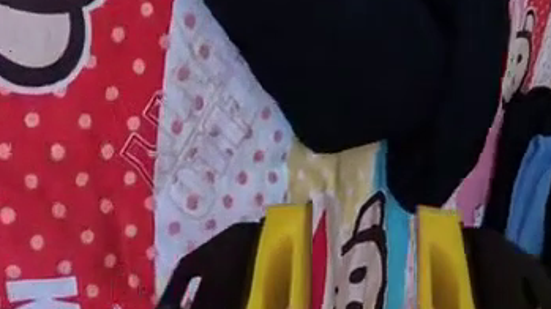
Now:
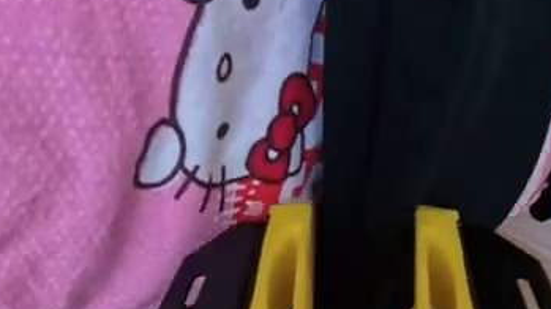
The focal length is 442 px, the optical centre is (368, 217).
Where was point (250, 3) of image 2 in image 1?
out of view
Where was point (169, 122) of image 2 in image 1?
out of view
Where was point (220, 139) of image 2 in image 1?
out of view
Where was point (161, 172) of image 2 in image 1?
out of view
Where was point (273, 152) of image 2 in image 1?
out of view
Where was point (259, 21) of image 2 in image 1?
out of view
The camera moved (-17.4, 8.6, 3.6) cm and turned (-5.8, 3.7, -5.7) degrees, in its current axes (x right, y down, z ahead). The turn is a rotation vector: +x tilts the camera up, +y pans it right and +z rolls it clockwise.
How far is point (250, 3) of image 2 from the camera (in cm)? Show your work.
Match in image 1: out of view, so can't triangulate
Estimated depth ≈ 10.8 cm
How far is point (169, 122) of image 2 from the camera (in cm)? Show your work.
Match in image 1: out of view, so can't triangulate
Estimated depth ≈ 10.7 cm
